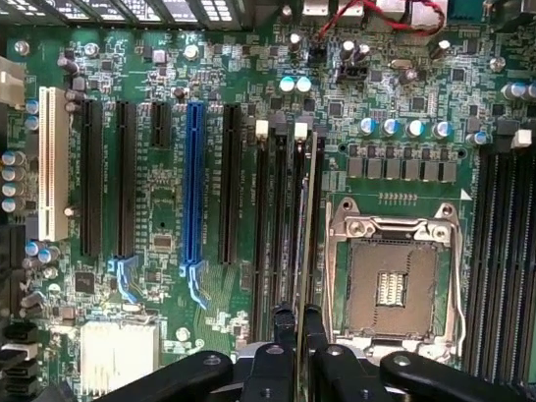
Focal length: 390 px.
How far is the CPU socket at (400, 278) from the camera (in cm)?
22.5
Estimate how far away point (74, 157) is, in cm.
22.6
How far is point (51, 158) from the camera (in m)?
0.212
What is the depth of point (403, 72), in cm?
20.8
